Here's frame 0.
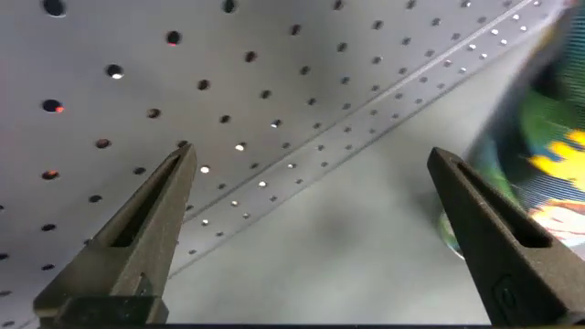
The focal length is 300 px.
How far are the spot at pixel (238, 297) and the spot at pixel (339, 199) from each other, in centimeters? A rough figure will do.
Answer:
11 centimeters or so.
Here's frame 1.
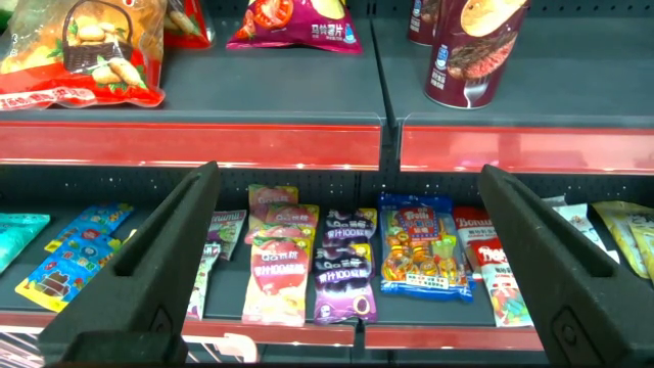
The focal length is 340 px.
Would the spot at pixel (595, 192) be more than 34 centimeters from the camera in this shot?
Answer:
yep
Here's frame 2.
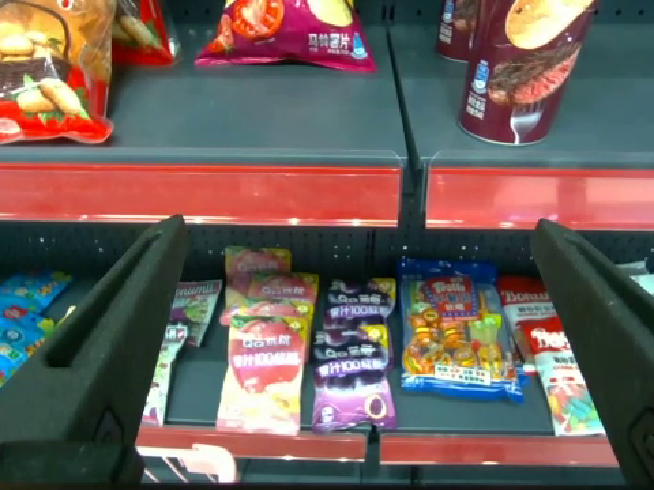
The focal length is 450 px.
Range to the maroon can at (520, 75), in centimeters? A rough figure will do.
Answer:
Approximately 29 centimeters.
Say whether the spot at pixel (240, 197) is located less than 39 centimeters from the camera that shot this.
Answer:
yep
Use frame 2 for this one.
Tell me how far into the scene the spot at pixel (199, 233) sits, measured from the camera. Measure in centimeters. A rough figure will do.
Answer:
I'd estimate 75 centimeters.
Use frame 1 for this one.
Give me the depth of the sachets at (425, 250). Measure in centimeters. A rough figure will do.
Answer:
64 centimeters or so.
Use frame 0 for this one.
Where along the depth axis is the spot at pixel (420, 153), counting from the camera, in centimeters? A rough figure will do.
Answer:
It's roughly 25 centimeters from the lens.
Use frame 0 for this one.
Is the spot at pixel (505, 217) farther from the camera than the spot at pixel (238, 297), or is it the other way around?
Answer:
The spot at pixel (238, 297), it's more distant.
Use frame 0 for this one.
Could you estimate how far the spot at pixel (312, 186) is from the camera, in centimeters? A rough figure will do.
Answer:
That's 26 centimeters.
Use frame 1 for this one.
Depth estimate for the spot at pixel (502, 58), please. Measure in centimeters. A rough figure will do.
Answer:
Looks like 29 centimeters.
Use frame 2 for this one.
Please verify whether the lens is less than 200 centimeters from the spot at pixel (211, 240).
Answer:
yep
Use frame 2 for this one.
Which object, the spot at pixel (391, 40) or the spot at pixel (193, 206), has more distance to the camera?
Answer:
The spot at pixel (391, 40), by depth.
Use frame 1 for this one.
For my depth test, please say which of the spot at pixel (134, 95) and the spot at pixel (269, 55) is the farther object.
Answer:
That would be the spot at pixel (269, 55).
